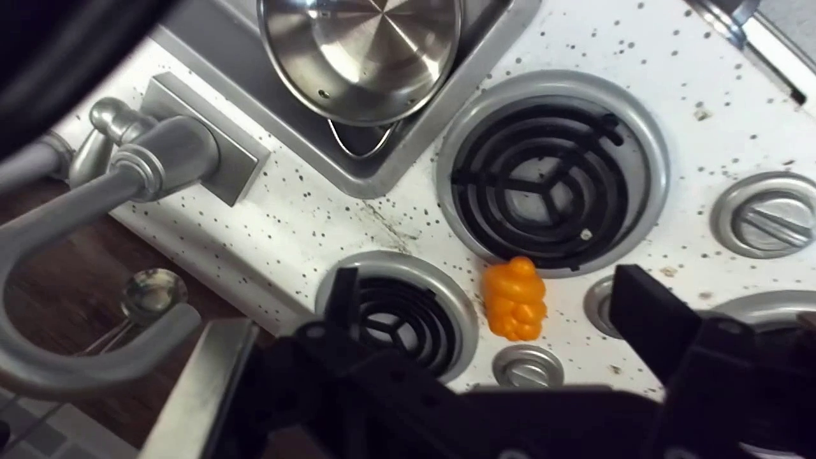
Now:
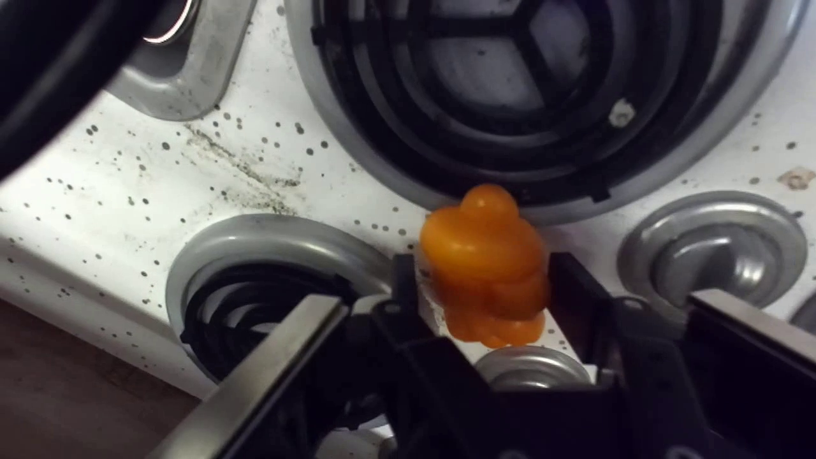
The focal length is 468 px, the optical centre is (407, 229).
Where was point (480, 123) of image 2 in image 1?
[522, 225]
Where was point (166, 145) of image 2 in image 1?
[347, 208]
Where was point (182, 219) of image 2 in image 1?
[342, 248]
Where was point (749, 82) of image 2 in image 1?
[640, 230]
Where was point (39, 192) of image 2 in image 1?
[258, 220]
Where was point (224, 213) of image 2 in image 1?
[368, 248]
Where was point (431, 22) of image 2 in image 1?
[507, 181]
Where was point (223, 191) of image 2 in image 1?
[372, 236]
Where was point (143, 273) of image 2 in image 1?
[303, 275]
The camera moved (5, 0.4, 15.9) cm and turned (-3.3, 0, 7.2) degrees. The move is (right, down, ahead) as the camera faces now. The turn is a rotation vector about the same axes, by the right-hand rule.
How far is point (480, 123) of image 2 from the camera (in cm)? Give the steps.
Same point in image 1: (522, 225)
Lens distortion: small
With the camera's turn undone = (522, 225) rotated by (3.3, 0, -7.2) degrees = (519, 184)
Parallax in y = 184 - 123 = 61 px
Pixels from centre = 184 - 229 = -45 px
Depth = (focal length * move down - pixels from centre * move ahead) / parallax = (468 * 0.4 - (-45) * 15.9) / 61 = (187.2 - (-715.5)) / 61 = 902.7 / 61 = 14.8 cm
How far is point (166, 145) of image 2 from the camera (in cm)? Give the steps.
Same point in image 1: (347, 208)
Lens distortion: small
With the camera's turn undone = (347, 208) rotated by (3.3, 0, -7.2) degrees = (343, 189)
Parallax in x = 343 - 166 = 177 px
Pixels from centre = 343 - 407 = -64 px
Depth = (focal length * move right - pixels from centre * move ahead) / parallax = (468 * 5 - (-64) * 15.9) / 177 = (2340 - (-1017.6)) / 177 = 3357.6 / 177 = 19.0 cm
